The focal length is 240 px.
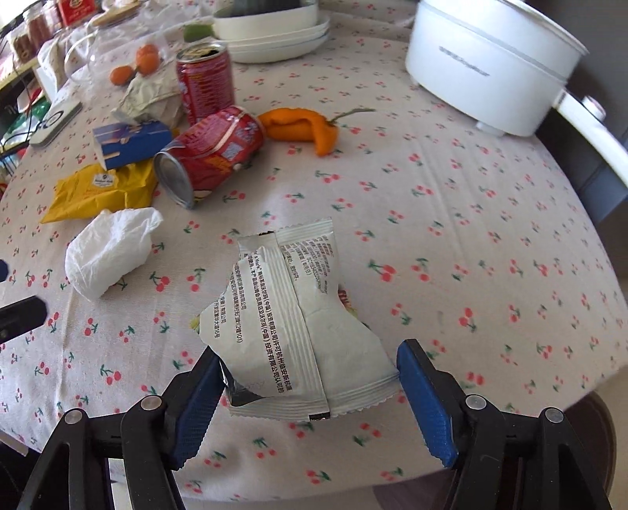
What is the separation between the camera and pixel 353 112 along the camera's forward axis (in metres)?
0.26

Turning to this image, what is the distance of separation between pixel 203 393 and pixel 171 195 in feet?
0.56

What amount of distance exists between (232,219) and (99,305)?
127 mm

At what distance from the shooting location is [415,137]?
252 mm

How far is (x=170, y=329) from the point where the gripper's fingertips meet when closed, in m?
0.10

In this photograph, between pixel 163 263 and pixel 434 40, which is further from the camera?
pixel 434 40

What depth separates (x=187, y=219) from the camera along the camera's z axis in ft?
0.65

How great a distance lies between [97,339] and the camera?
153mm

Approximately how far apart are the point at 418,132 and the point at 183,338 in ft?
0.94

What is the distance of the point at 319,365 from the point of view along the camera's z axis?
0.10 meters

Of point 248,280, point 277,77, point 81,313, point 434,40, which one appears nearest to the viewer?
point 248,280

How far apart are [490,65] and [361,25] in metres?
0.29

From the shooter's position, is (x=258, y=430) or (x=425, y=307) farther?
(x=425, y=307)

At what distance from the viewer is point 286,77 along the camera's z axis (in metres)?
0.29

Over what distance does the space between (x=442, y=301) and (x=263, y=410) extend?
132mm

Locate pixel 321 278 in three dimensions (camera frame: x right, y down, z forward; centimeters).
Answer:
(0.4, 0.7, 11.7)

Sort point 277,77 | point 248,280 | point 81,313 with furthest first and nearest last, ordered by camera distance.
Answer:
point 277,77 → point 81,313 → point 248,280

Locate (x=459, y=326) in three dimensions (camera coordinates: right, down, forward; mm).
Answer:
(95, 42, 160)

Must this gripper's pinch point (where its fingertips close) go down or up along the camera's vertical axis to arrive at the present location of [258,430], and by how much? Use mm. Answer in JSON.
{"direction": "down", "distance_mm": 54}

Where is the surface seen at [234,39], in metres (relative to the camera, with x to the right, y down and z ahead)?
(-0.104, -0.298, 0.272)

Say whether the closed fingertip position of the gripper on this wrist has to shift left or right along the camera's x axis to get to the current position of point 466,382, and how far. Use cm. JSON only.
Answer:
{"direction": "right", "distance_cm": 9.4}

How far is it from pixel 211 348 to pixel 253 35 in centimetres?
36.9

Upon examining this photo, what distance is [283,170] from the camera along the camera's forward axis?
0.22 meters

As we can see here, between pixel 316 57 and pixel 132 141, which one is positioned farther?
pixel 316 57

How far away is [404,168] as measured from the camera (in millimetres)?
230

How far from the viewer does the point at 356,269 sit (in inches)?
7.01

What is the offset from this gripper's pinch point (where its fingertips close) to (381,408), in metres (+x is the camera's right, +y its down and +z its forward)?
(0.037, 0.044, 0.006)
